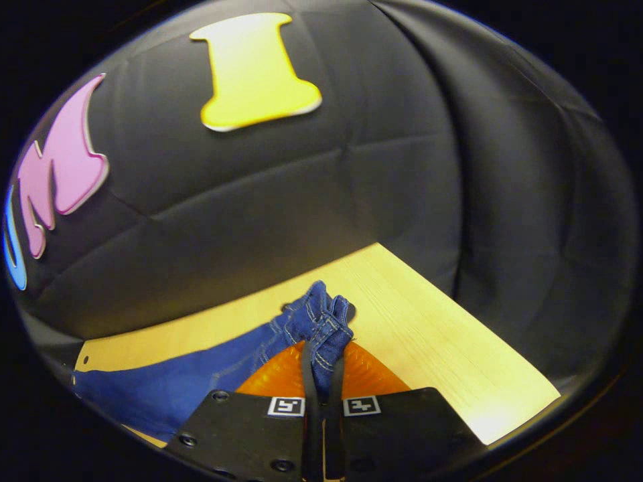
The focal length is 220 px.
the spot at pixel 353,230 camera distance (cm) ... 47.1
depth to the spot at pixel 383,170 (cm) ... 42.1
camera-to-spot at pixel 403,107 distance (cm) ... 36.5
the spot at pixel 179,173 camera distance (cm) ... 28.2
